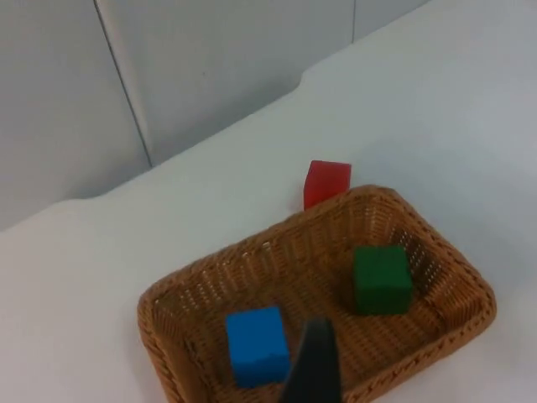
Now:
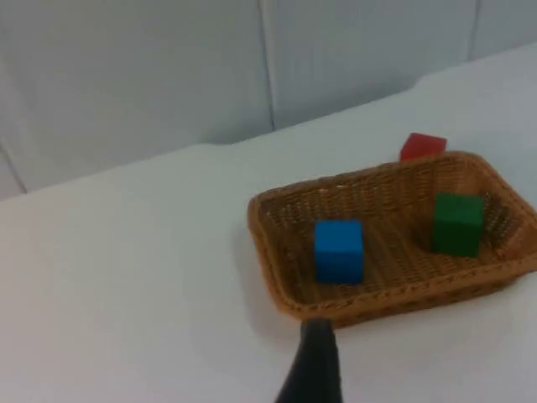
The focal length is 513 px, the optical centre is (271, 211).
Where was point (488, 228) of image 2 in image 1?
[412, 272]
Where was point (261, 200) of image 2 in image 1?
[153, 296]
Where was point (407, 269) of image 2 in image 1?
[337, 345]
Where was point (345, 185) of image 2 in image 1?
[250, 252]
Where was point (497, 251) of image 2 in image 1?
[426, 298]
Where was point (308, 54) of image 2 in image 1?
[174, 74]
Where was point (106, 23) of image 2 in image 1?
out of view
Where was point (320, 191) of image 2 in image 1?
[223, 265]
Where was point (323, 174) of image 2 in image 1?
[220, 222]
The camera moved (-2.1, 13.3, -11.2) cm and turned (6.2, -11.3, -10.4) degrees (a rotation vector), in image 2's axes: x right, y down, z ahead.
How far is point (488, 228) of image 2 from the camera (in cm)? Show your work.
Same point in image 1: (412, 272)
Lens distortion: small
With the camera's turn undone = (412, 272) rotated by (-6.2, 11.3, 10.4) degrees = (512, 373)
Disparity in y = 373 - 228 = 145 px
Pixels from centre = 373 - 211 = 162 px
Depth = (focal length * move down - pixels from centre * move ahead) / disparity = (513 * 13.3 - 162 * (-11.2)) / 145 = (6822.9 - (-1814.4)) / 145 = 8637.3 / 145 = 59.6 cm
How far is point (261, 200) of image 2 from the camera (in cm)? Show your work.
Same point in image 1: (153, 296)
Lens distortion: small
With the camera's turn undone = (153, 296) rotated by (-6.2, 11.3, 10.4) degrees = (236, 337)
Disparity in y = 337 - 200 = 137 px
Pixels from centre = 337 - 211 = 126 px
Depth = (focal length * move down - pixels from centre * move ahead) / disparity = (513 * 13.3 - 126 * (-11.2)) / 137 = (6822.9 - (-1411.2)) / 137 = 8234.1 / 137 = 60.1 cm
